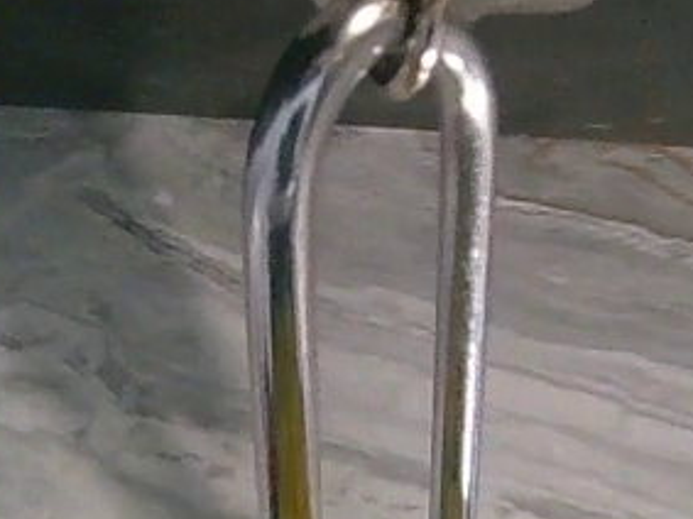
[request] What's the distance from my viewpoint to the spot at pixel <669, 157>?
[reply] 12.2 cm
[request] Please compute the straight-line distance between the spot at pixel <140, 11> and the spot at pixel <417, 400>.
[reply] 5.4 cm
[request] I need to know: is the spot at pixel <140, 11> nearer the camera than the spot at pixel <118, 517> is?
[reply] yes
